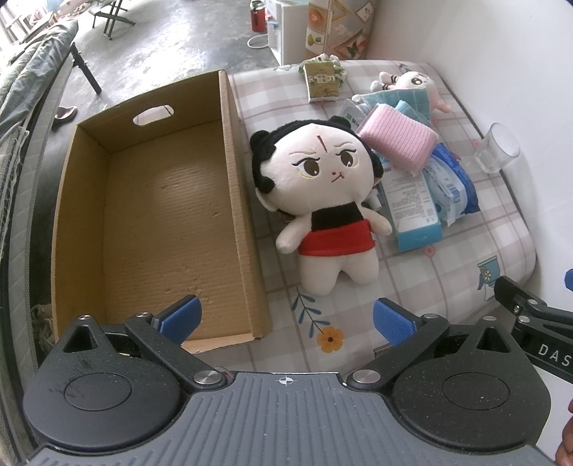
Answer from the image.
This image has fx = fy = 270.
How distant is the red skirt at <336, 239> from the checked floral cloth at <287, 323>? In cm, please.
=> 13.1 cm
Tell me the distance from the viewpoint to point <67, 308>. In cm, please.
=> 26.5 cm
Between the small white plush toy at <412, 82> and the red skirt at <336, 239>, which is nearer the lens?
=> the red skirt
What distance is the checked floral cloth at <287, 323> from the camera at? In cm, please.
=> 34.3 cm
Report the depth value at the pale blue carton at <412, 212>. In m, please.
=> 0.350 m
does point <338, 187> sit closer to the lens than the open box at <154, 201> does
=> yes
